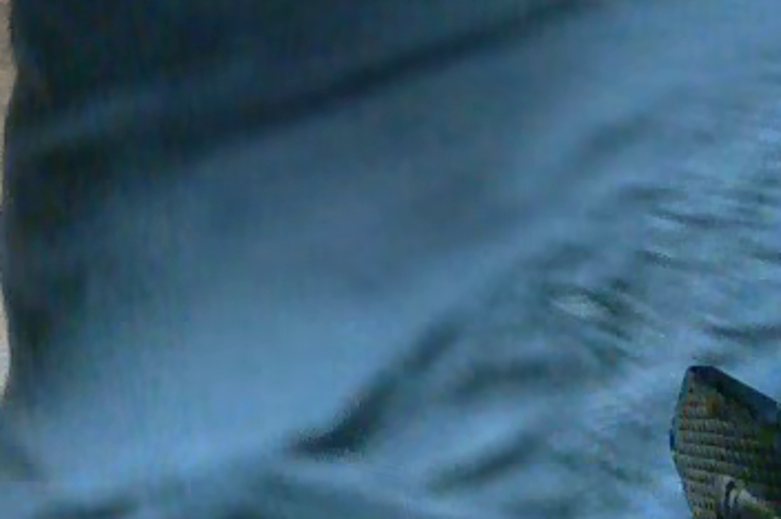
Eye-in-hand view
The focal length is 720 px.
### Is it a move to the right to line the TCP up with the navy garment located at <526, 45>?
yes

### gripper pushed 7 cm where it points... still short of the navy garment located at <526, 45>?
no

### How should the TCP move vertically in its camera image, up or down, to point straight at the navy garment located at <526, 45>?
up

